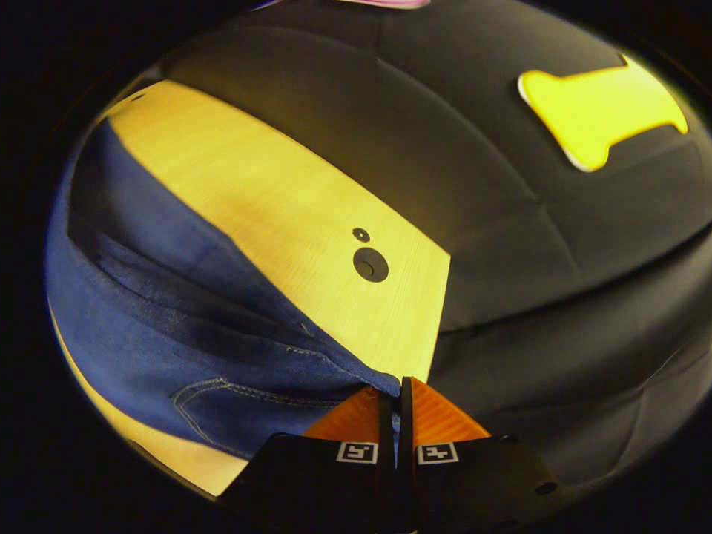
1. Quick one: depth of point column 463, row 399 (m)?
~0.445 m
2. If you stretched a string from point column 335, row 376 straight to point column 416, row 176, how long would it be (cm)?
~29.2 cm
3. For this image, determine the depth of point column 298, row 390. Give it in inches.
~5.9 in
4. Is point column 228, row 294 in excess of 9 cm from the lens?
yes
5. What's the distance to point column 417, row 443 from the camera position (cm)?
~6.6 cm
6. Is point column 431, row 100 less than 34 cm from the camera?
yes
